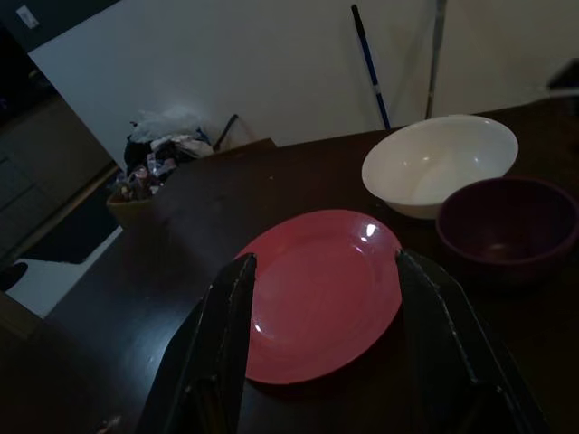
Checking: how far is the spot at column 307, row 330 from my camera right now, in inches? The spot at column 307, row 330 sits about 13.6 in away.
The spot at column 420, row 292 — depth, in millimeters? The camera is 90 mm from the spot at column 420, row 292.
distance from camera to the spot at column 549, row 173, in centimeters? Depth: 37.3 cm.
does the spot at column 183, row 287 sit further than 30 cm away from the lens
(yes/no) Yes.
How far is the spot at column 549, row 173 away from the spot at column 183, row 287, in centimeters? Approximately 43.8 cm.
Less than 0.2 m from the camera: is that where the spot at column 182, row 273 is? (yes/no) No.
